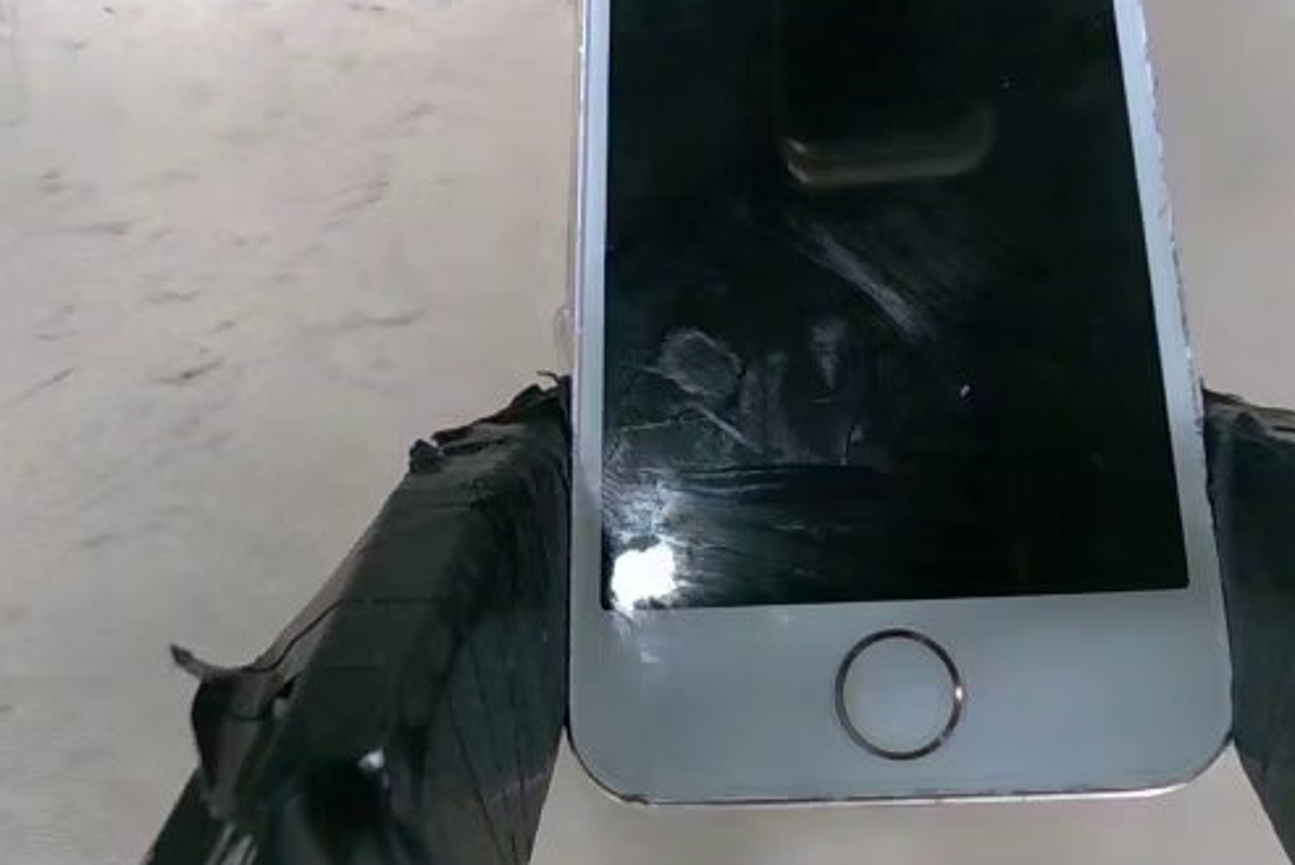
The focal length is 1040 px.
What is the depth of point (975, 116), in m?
0.098
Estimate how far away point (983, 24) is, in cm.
10.0
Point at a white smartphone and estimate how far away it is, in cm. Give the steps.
Position in the image: (897, 532)
Edge pixels: (576, 260), (1172, 260)
Span in the image = 1172 - 576 = 596 px
Real span ~ 5.4 cm
Depth = focal length * real span / span in the image = 1040 * 5.4 / 596 = 9.4 cm
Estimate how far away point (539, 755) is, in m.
0.080
